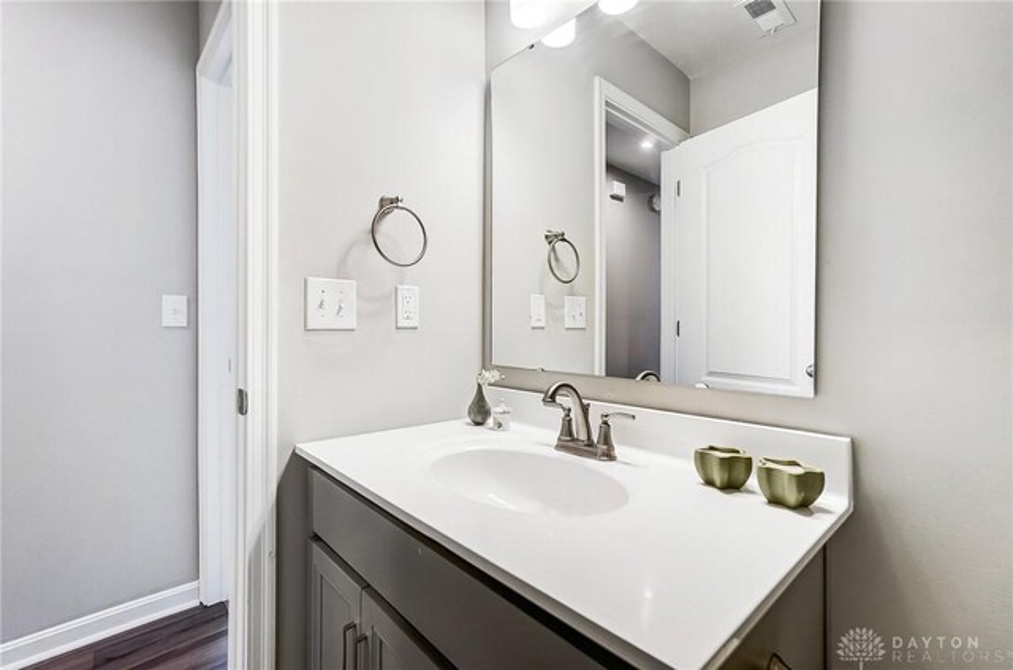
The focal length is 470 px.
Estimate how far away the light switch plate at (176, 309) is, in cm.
170.2
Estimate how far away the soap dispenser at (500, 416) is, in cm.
123.8
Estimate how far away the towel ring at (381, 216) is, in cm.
118.5
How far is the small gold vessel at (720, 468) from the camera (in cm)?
79.1
